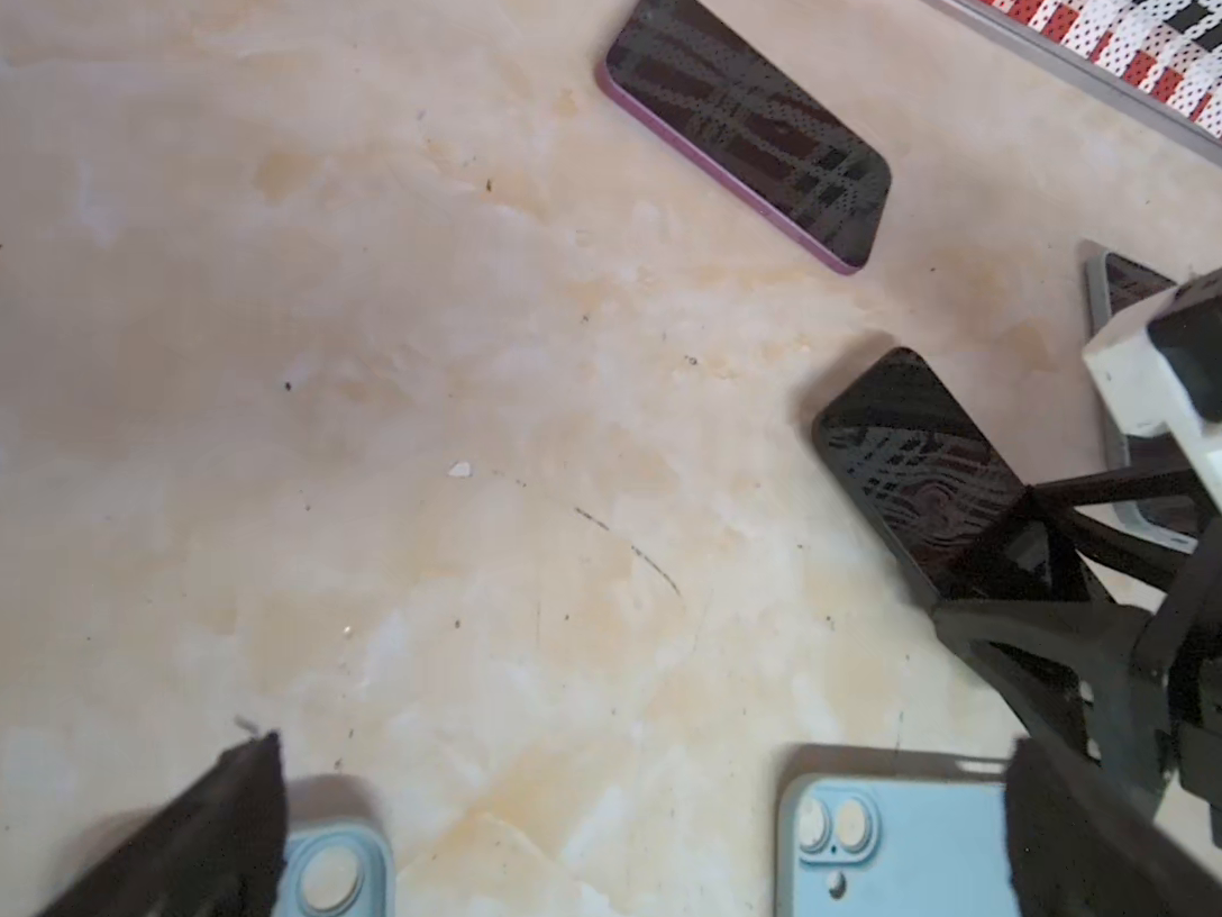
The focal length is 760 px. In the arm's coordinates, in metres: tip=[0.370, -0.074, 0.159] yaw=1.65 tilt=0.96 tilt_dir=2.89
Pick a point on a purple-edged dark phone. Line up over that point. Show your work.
Purple-edged dark phone: pixel (745, 126)
Going straight down, the gripper lands at: (422, 753)
Error right in the picture ≈ 0.112 m
Error up in the picture ≈ 0.235 m
Picture right, in the arm's axes = (cos(yaw), sin(yaw)) = (cos(1.65), sin(1.65)) = (-0.079, 0.997)
Picture up, in the arm's axes = (-sin(yaw), cos(yaw)) = (-0.997, -0.079)
Move = error right × picture right + error up × picture up = 0.112 × (-0.079, 0.997) + 0.235 × (-0.997, -0.079) = (-0.243, 0.093) m
Target = tip + move = (0.370, -0.074) + (-0.243, 0.093) = (0.127, 0.019) m
Distance to move = √((-0.243)² + 0.093²) = 0.260 m
Lined up before moving (within 0.02 m)? 0.260 ≥ 0.02, so no
